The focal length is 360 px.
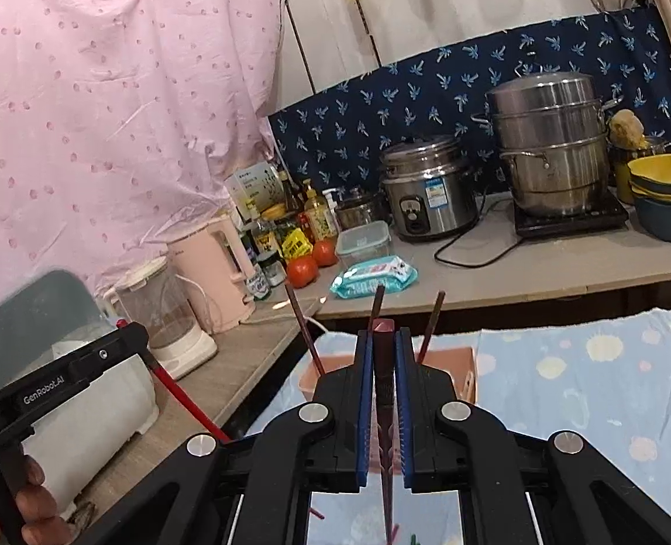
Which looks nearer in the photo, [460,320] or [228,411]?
[228,411]

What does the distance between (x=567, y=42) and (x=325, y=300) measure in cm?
103.2

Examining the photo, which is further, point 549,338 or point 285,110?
point 285,110

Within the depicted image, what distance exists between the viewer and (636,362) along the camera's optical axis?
1.213ft

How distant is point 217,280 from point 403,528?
0.647 metres

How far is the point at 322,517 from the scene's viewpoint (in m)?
0.355

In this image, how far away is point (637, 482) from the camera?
0.761 feet

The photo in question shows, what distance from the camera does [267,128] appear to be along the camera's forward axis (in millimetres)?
1325

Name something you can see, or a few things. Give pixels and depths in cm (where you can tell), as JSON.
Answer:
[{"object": "dark brown chopstick", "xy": [385, 466]}, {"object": "counter", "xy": [586, 262], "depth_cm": 60.0}, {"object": "blue spotted cloth", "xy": [604, 419], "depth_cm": 32.7}, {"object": "pink holder", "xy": [461, 367], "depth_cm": 37.0}, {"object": "rice cooker", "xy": [429, 192], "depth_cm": 90.2}]

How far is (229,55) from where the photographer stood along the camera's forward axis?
104.9 cm

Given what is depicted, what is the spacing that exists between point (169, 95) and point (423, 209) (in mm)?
849

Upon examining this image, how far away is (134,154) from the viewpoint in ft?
2.707

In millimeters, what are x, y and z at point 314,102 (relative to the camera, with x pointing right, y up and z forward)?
(-90, 613, 1215)

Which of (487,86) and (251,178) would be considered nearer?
(487,86)

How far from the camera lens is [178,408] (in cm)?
59.2

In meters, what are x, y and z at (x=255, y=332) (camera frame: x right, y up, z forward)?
(-0.176, -0.131, 0.777)

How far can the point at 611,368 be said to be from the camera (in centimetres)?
38.7

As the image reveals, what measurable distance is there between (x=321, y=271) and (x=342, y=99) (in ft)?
2.010
